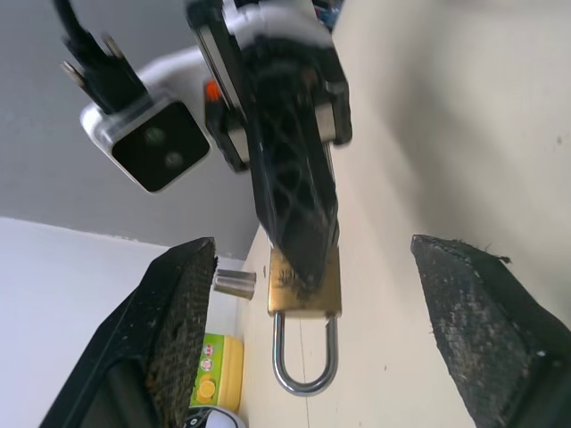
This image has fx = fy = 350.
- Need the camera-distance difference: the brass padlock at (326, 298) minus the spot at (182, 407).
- Approximately 4.0 cm.
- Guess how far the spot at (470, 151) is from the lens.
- Approximately 18.8 cm.
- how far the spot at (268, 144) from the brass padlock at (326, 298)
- Approximately 5.6 cm.
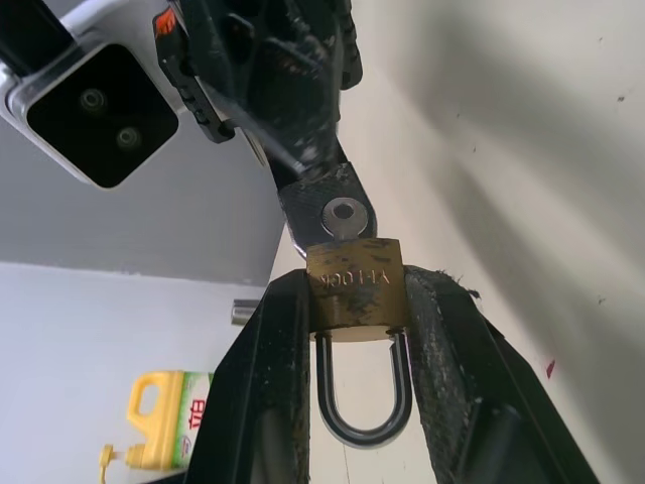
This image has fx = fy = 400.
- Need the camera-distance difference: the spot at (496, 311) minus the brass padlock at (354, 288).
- Approximately 7.4 cm.
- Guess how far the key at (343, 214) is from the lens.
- Approximately 11.5 cm.
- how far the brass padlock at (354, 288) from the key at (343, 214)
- Approximately 3.0 cm.
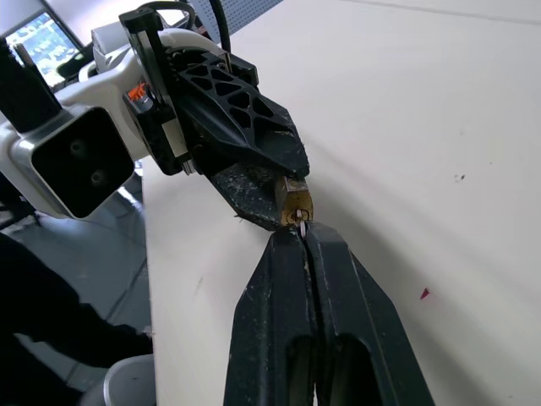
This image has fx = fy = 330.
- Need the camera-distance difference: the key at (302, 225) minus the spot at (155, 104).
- Approximately -4.5 cm.
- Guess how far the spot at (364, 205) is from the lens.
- Approximately 21.2 cm.
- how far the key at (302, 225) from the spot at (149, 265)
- Approximately 22.3 cm.
